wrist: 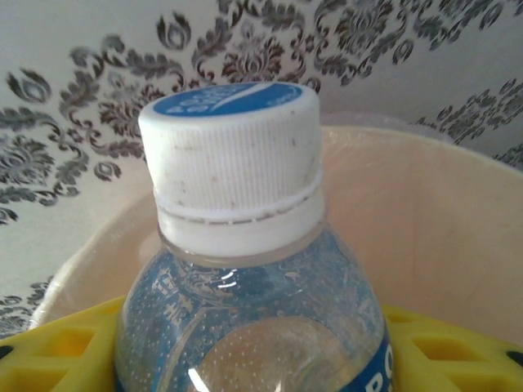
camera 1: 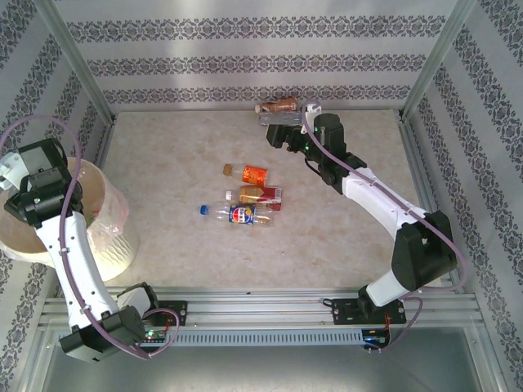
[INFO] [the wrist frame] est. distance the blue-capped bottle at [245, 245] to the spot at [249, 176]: 1.6 centimeters.
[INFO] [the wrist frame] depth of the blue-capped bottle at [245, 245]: 6.9 centimeters.
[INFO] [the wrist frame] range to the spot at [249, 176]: 6.3 centimeters.
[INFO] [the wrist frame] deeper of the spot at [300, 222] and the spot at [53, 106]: The spot at [53, 106].
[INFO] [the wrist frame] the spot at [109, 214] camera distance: 19.6 centimeters.
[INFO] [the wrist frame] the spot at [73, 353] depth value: 7.2 centimeters.
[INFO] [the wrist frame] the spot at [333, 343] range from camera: 6.2 centimeters.
